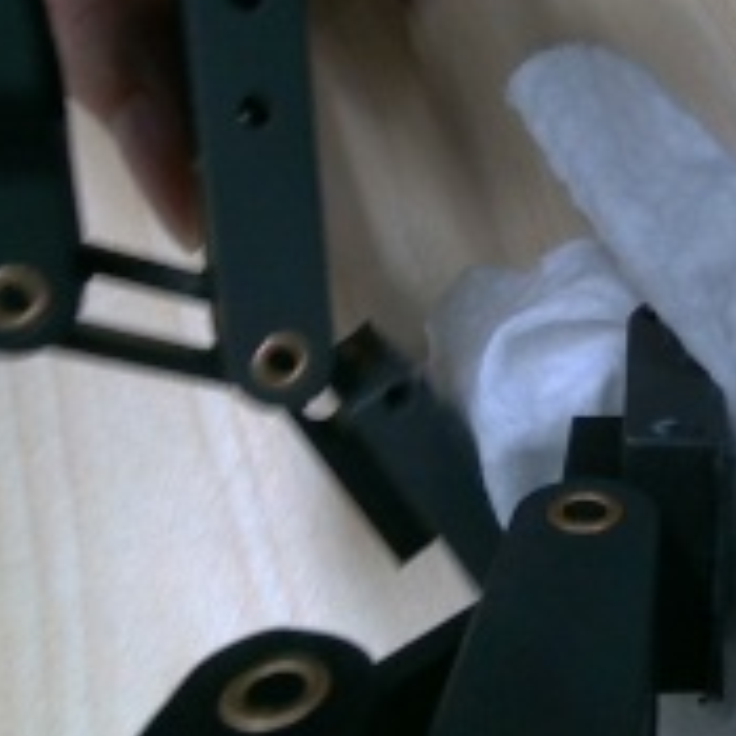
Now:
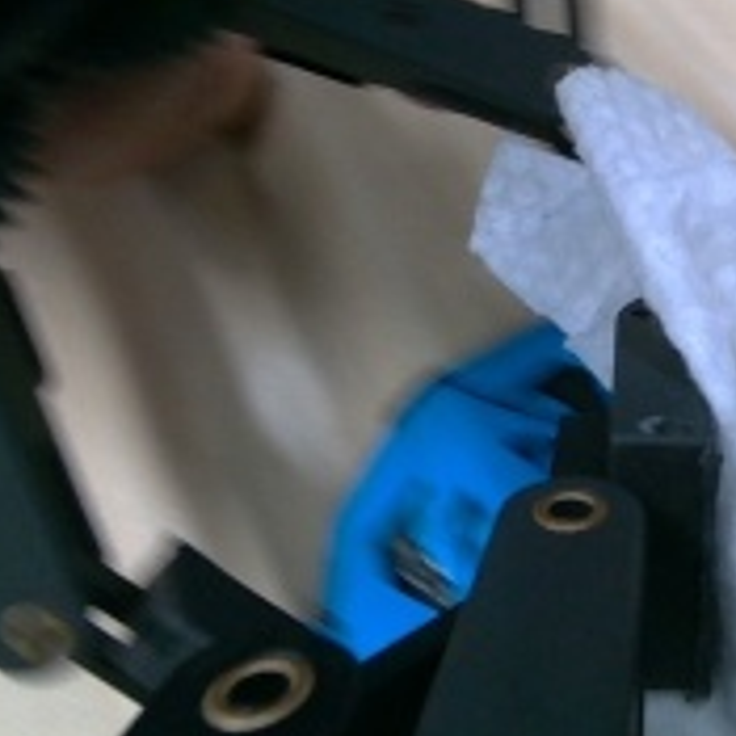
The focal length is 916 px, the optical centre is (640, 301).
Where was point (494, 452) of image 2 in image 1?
hidden
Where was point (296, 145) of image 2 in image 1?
[464, 7]
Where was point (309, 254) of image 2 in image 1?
[469, 118]
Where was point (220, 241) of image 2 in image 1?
[370, 82]
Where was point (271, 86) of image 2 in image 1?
out of view
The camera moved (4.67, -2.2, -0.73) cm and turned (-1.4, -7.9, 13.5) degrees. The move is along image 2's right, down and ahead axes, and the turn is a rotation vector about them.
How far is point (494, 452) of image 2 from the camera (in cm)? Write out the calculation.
Match in image 1: hidden, so can't triangulate
Estimated depth ~ 11.7 cm
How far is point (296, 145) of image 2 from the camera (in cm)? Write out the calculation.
Match in image 1: (464, 7)
Lens distortion: small
With the camera's turn undone = (464, 7) rotated by (1.4, 7.9, -13.5) degrees = (525, 23)
Parallax in x = 525 - 296 = 229 px
Pixels from centre = 525 - 640 = -115 px
Depth = (focal length * move right - pixels from centre * move ahead) / parallax = (916 * 4.67 - (-115) * (-0.73)) / 229 = (4277.72 - 83.95) / 229 = 4193.77 / 229 = 18.3 cm
